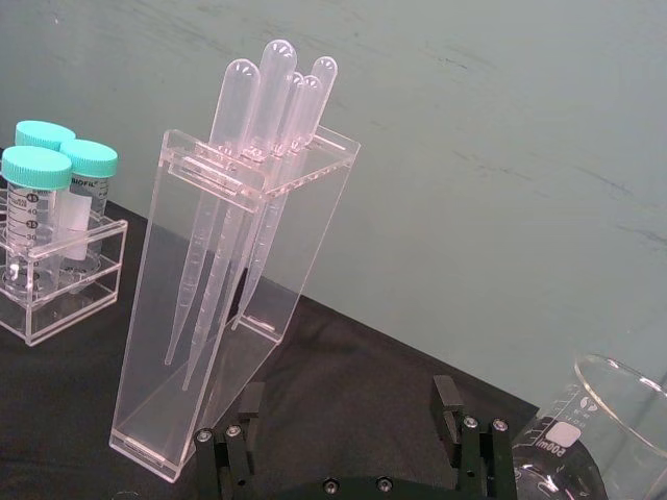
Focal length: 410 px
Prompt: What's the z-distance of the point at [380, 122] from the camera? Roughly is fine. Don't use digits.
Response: Seventy centimetres.

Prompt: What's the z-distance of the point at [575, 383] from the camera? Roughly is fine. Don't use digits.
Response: Twenty-seven centimetres.

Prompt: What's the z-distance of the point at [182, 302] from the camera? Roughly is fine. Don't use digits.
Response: Nineteen centimetres.

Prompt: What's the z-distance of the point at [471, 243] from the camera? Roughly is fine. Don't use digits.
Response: Seventy-four centimetres.

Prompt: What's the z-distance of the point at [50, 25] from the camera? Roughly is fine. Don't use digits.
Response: Eighty centimetres.

